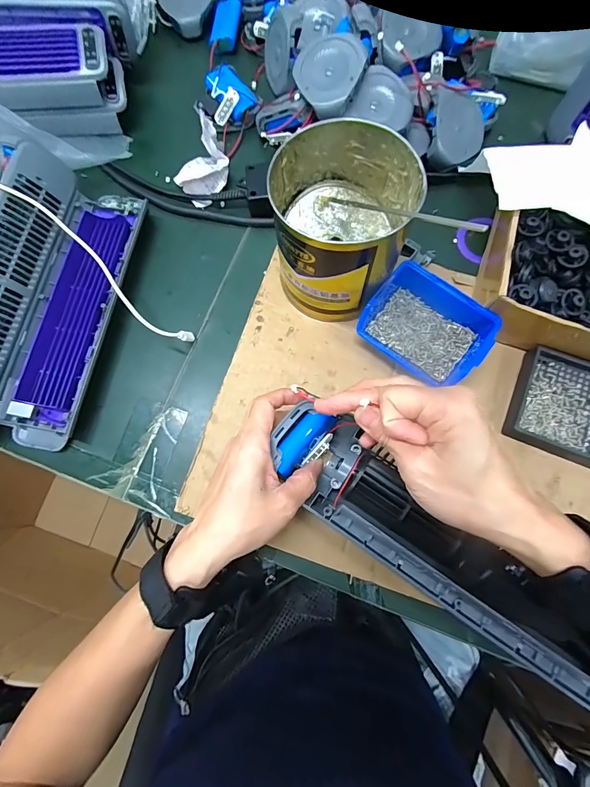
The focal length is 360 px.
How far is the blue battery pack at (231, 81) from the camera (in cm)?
44.9
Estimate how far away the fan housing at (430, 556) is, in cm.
26.7
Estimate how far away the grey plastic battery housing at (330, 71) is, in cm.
39.1
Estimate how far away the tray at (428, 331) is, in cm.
35.3
